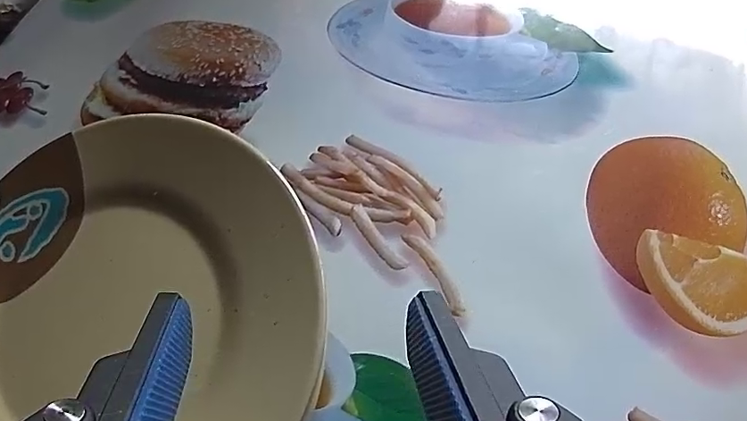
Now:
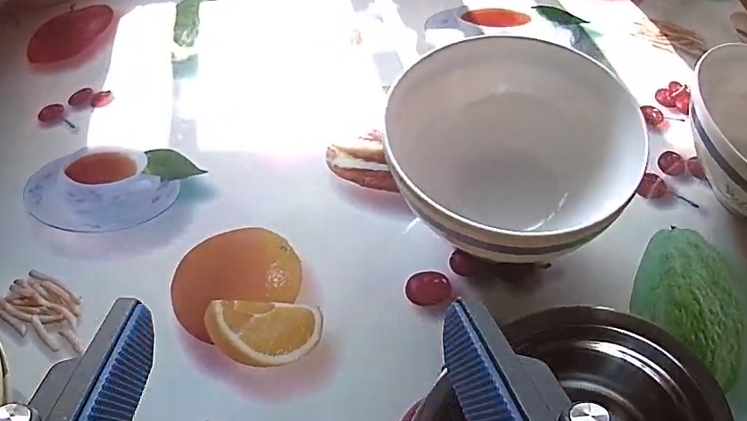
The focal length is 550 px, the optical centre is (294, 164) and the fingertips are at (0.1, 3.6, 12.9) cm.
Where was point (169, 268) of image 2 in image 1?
[581, 170]
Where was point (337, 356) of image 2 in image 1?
out of view
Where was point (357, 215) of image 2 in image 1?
out of view
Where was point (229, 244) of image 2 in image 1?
[659, 154]
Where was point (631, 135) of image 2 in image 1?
out of view
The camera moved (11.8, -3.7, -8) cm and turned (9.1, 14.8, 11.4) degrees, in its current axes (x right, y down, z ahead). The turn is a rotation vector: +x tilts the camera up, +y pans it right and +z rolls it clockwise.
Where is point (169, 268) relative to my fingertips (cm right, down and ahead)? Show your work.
Same point in image 1: (581, 170)
Lens distortion: too large to triangulate
Depth by eye ≈ 27.2 cm
Right of the camera ≈ -6.4 cm
Down from the camera ≈ 5.3 cm
Offset = (right, down, depth) - fingertips = (-6.4, 5.3, 27.2) - (0.1, 3.6, 12.9) = (-6.5, 1.7, 14.3) cm
Between the fingers? no
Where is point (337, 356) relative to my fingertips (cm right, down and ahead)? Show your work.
Same point in image 1: out of view, so can't triangulate
Depth by eye ≈ 22.9 cm
Right of the camera ≈ 1.9 cm
Down from the camera ≈ 8.4 cm
Offset = (right, down, depth) - fingertips = (1.9, 8.4, 22.9) - (0.1, 3.6, 12.9) = (1.8, 4.8, 10.0) cm
Between the fingers? no
